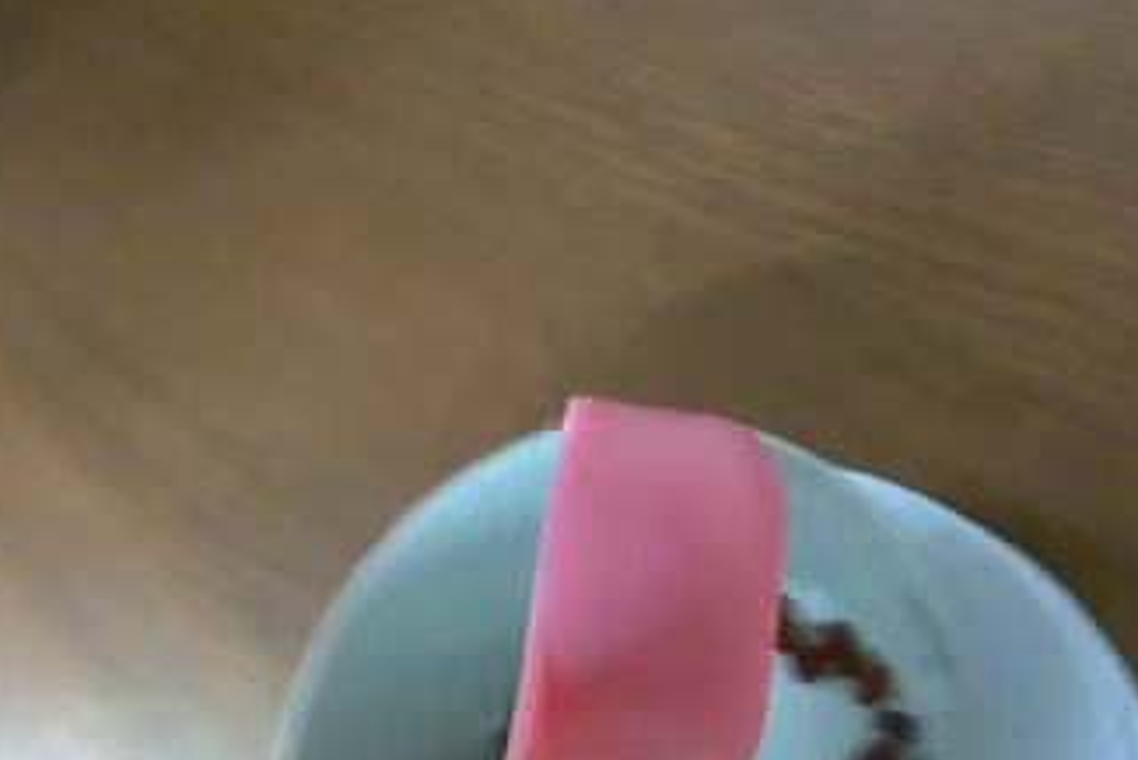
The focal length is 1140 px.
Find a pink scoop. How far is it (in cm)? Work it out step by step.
Position in the image: (642, 705)
Edge pixels: (534, 619), (769, 658)
Apparent size = √((769 − 534)² + (658 − 619)²) = 238 px
True size ≈ 2.4 cm
Distance = focal length × true size / apparent size = 1140 × 2.4 / 238 = 11.5 cm
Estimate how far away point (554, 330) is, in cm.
33.3
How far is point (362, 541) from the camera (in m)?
0.337
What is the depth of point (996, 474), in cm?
25.0
